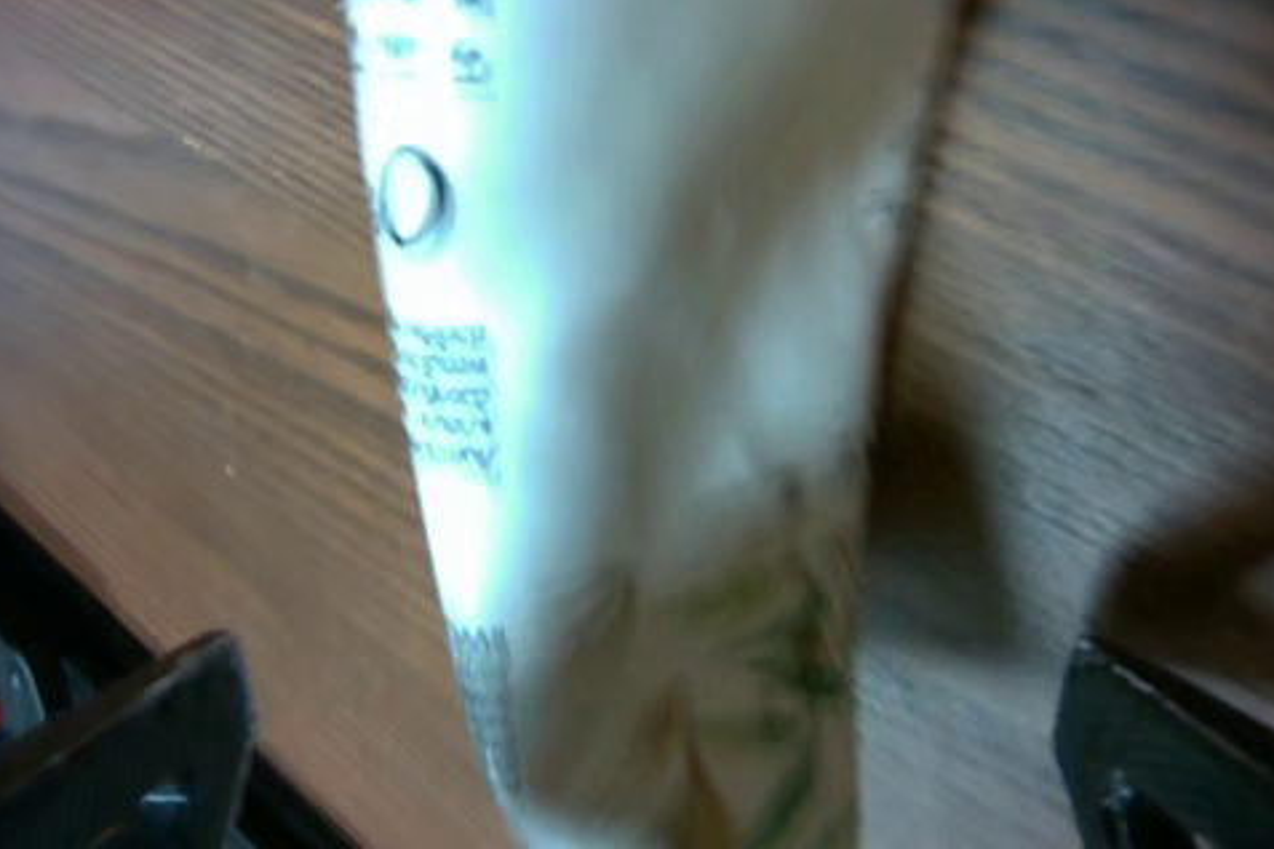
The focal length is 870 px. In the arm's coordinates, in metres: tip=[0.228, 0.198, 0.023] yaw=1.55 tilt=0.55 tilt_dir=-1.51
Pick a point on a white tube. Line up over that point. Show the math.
White tube: at (647, 49)
Spot straight below the gripper: (647, 682)
Offset right in the picture ≈ -0.003 m
Offset up in the picture ≈ 0.065 m
Picture right, in the arm's axes = (cos(yaw), sin(yaw)) = (cos(1.55), sin(1.55)) = (0.021, 1.000)
Picture up, in the arm's axes = (-sin(yaw), cos(yaw)) = (-1.000, 0.021)
Move = offset right · picture right + offset up · picture up = -0.003 · (0.021, 1.000) + 0.065 · (-1.000, 0.021) = (-0.065, -0.002) m
Goal = tip + move = (0.228, 0.198) + (-0.065, -0.002) = (0.163, 0.196) m
Distance to move = √((-0.065)² + (-0.002)²) = 0.065 m
Lined up before the move (within 0.02 m)? 0.065 ≥ 0.02, so no
